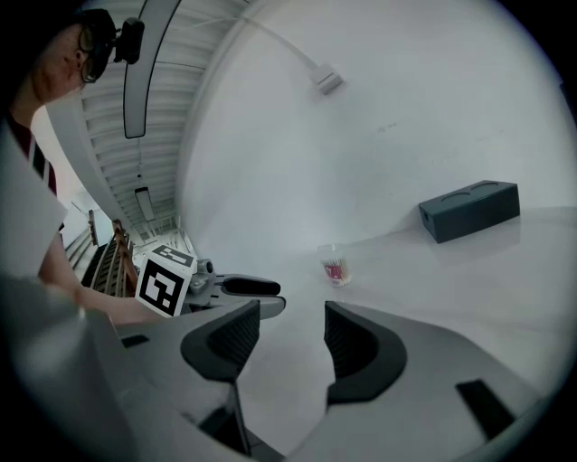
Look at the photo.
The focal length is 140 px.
Input: Depth reading at the container @ column 335, row 266 in meters?
Output: 0.267
Input: Which of the point at column 320, row 154 or the point at column 302, row 189 is the shorter distance from the camera?
Output: point at column 320, row 154
Input: Depth comparison between the point at column 382, row 306 and the point at column 206, row 118: which is farther?
Output: point at column 206, row 118
Input: Tell me which of the point at column 385, row 158 and the point at column 314, row 117 is more distant from the lens.
Output: point at column 314, row 117
Input: How far does the point at column 312, row 192 lie from the point of view of this shot in meters?
Output: 0.537
Input: how far between the point at column 320, row 154 and the container @ column 335, row 266
Report lengths in meters.
Output: 0.409
